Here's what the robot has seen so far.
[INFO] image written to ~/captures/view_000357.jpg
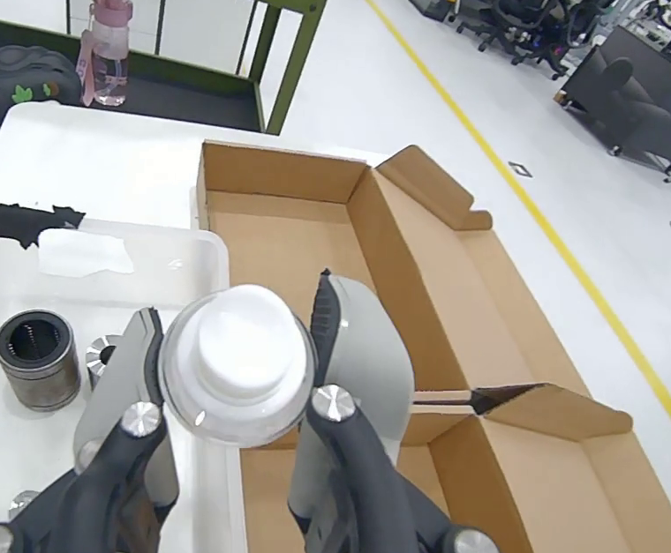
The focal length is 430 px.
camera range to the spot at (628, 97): 3.25 meters
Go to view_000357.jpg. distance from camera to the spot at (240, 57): 2.03 meters
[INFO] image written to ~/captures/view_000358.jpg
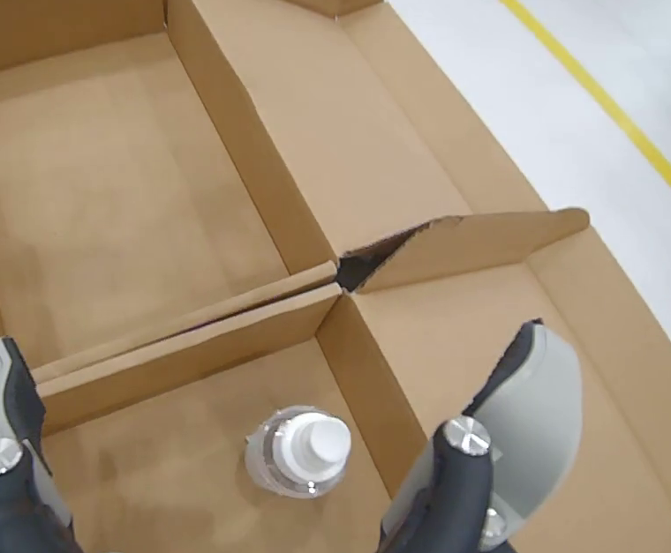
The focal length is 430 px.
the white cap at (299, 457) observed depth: 0.15 meters
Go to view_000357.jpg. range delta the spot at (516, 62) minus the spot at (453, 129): 1.52 meters
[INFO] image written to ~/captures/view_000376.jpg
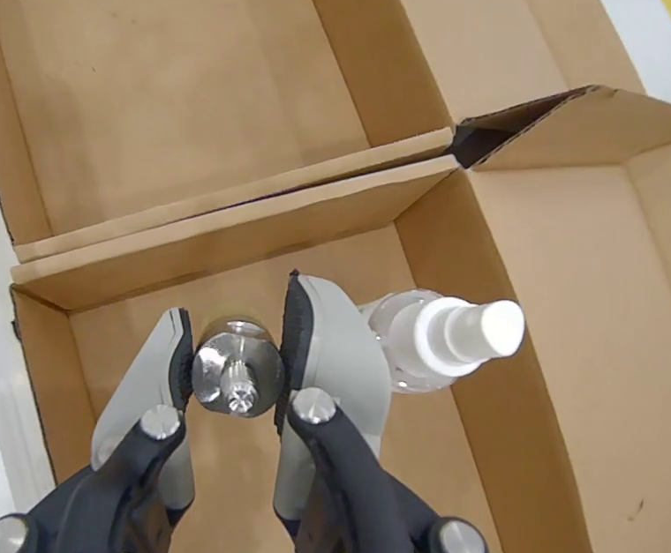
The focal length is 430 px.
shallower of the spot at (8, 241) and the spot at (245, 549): The spot at (8, 241)
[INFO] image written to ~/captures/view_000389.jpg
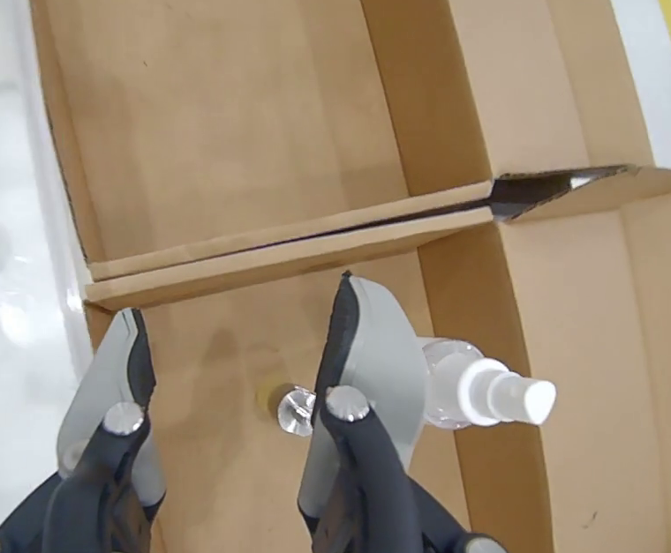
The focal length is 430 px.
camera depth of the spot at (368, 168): 0.29 meters
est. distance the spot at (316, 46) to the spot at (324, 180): 0.09 meters
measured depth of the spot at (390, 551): 0.06 meters
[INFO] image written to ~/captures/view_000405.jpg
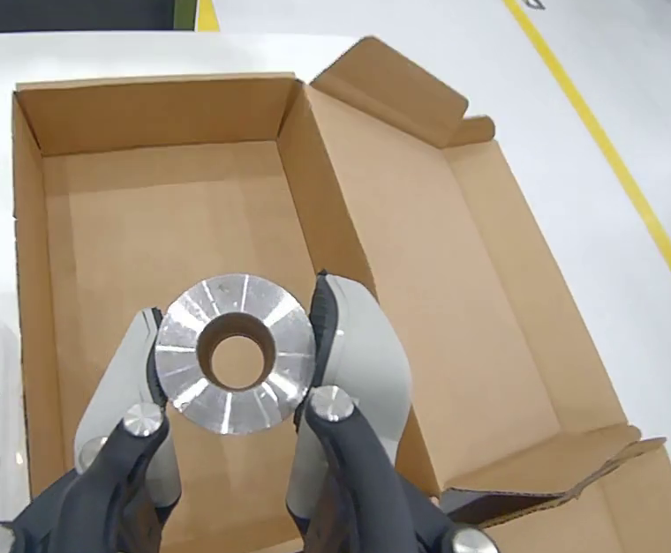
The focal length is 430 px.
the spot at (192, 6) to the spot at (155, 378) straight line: 0.62 meters
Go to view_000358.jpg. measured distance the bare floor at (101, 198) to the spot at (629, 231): 1.52 meters
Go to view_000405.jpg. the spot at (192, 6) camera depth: 0.56 meters
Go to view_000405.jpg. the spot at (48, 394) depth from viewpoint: 0.22 meters
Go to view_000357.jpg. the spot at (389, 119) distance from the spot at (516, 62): 2.43 meters
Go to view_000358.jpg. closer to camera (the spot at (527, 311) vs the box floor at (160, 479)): The box floor at (160, 479)
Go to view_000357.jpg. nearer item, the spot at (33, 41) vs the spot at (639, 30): The spot at (33, 41)
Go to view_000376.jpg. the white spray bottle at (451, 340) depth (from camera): 0.13 meters
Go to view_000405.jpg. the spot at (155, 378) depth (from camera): 0.10 meters
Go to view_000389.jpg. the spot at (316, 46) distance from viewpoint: 0.29 meters
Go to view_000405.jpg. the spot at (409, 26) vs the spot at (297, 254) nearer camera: The spot at (297, 254)
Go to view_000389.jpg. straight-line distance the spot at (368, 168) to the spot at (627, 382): 0.26 meters
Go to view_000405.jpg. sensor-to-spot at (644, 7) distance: 2.62 meters
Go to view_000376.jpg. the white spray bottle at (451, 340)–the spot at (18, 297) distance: 0.16 meters
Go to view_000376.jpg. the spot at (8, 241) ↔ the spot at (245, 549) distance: 0.20 meters
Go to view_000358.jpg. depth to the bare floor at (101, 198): 0.31 meters
